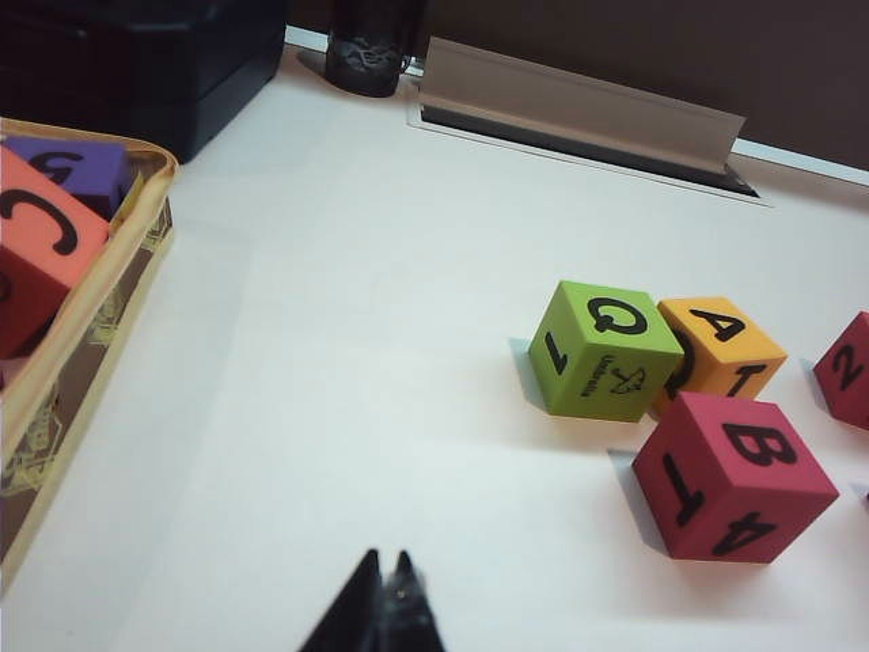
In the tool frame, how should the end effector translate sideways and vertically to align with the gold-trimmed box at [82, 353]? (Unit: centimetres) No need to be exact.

left: 13, down: 4

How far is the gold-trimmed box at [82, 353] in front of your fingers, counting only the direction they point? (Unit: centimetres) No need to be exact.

13

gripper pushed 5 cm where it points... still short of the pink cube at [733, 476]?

Yes.

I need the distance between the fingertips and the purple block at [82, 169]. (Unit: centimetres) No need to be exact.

27

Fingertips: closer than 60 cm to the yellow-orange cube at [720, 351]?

Yes.

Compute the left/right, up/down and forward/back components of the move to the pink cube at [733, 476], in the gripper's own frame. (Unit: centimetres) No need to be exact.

right: 12, down: 8, forward: 12

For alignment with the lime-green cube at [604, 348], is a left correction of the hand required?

No.

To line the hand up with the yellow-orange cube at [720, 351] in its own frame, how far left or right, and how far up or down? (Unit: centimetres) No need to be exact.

right: 14, down: 8

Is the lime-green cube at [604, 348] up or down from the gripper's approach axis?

down

